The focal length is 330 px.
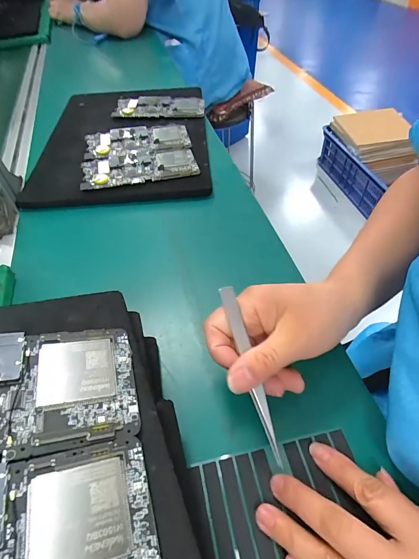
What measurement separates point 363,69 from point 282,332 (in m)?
2.44

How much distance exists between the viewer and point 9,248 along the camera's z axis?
378 mm

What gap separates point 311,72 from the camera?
213.1 cm

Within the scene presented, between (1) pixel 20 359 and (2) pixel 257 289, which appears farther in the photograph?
(2) pixel 257 289

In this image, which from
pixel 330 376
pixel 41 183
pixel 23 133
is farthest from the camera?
pixel 23 133

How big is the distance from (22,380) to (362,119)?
170.4 centimetres

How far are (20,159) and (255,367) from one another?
0.49 metres

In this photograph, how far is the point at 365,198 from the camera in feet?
4.57

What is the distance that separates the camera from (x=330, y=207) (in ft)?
4.89

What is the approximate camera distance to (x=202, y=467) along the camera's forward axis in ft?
0.77

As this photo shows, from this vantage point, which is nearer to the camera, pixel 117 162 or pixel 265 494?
pixel 265 494

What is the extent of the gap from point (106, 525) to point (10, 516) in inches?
1.62

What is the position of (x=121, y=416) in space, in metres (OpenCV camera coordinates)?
(-0.049, 0.077, 0.185)

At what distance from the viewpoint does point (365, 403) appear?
260 millimetres

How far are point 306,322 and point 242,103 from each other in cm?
108.9

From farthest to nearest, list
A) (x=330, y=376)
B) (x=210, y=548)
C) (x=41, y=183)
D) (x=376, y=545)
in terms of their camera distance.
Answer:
(x=41, y=183), (x=330, y=376), (x=210, y=548), (x=376, y=545)

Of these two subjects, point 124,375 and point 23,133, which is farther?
point 23,133

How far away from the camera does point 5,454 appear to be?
0.518 ft

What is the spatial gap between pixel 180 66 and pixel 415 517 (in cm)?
99.8

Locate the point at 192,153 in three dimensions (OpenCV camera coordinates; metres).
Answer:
(-0.025, -0.180, 0.468)

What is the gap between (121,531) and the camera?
14.7 cm

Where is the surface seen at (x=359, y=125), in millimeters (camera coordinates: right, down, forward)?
(682, -699, 1488)

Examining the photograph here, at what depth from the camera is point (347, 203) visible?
146.2cm
